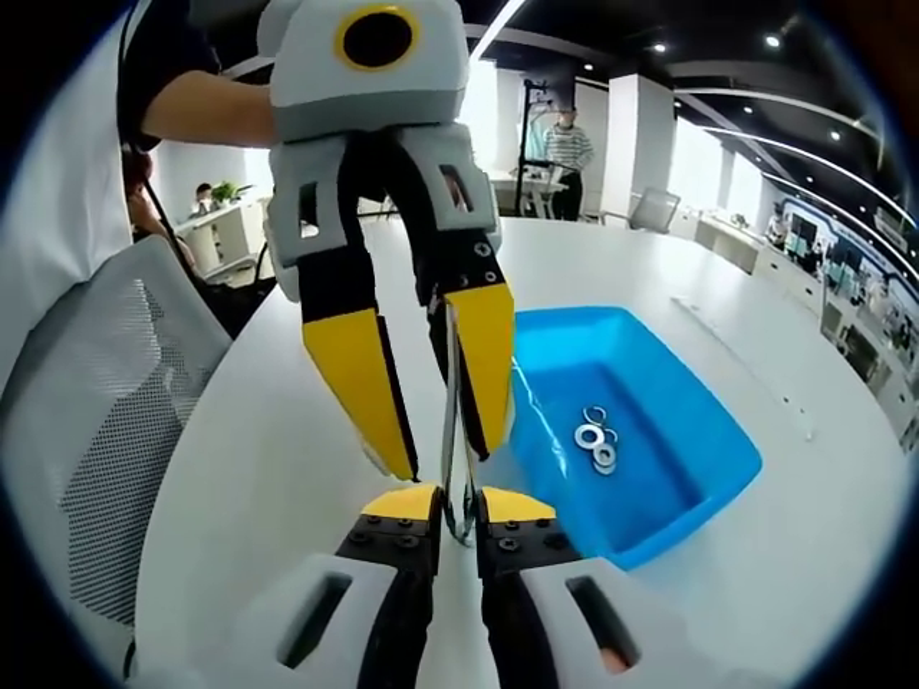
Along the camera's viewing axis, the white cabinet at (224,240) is 2.370 m out.
